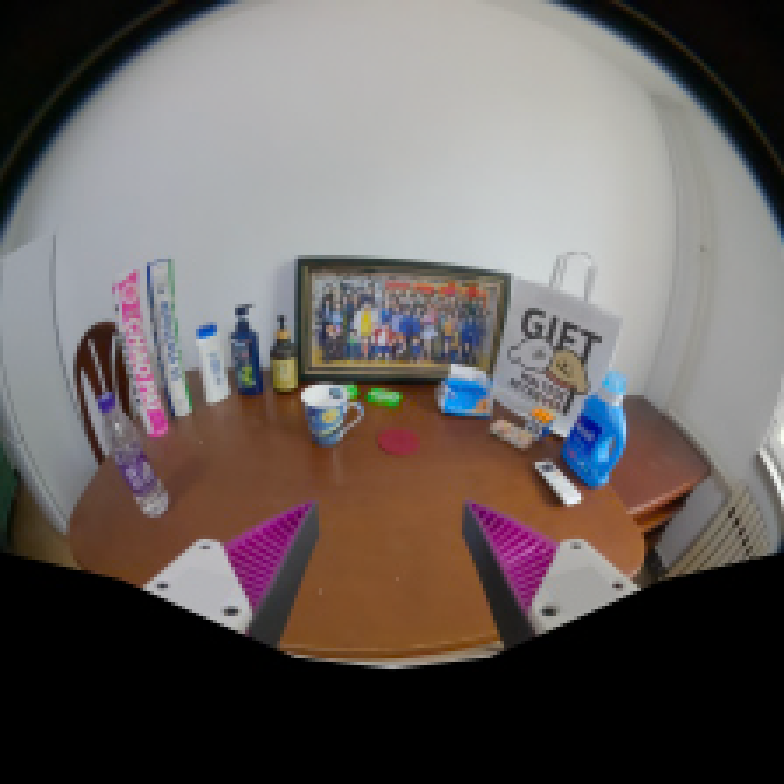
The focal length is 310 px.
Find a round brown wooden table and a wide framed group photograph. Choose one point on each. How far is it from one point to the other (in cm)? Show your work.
Round brown wooden table: at (351, 526), depth ≈ 44.8 cm
Wide framed group photograph: at (397, 320), depth ≈ 82.5 cm
Gap in the image plane ≈ 41.5 cm
Depth gap = 82.5 − 44.8 = 37.7 cm
Straight-line distance = √(gap in the image plane² + depth gap²) = √(41.5² + 37.7²) = 56.1 cm
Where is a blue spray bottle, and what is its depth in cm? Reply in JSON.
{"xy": [600, 435], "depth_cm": 51.8}
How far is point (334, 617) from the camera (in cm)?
30.7
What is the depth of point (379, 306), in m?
0.81
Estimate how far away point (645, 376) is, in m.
1.14
